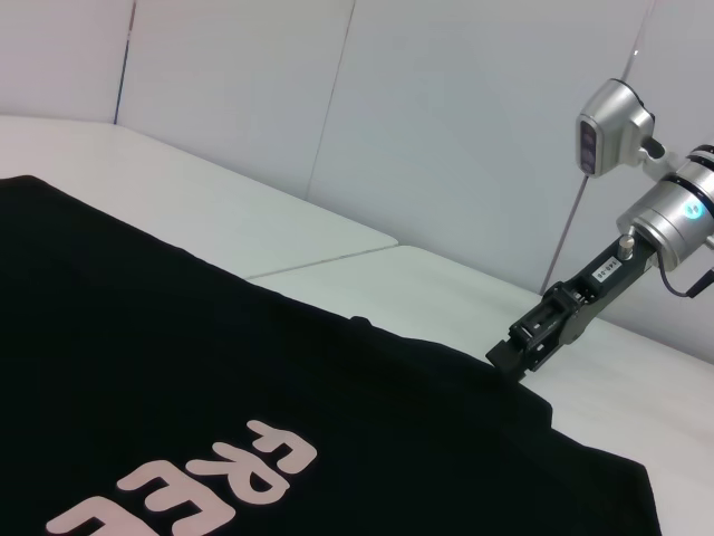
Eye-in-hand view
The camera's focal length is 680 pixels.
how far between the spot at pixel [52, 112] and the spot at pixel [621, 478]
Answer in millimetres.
889 mm
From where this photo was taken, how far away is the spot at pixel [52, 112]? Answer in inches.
38.7 in
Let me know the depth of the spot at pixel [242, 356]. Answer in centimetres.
45.2 cm
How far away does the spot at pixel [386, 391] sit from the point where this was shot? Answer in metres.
0.457 m
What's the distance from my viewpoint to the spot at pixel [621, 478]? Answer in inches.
16.9 in
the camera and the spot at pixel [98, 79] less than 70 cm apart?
no
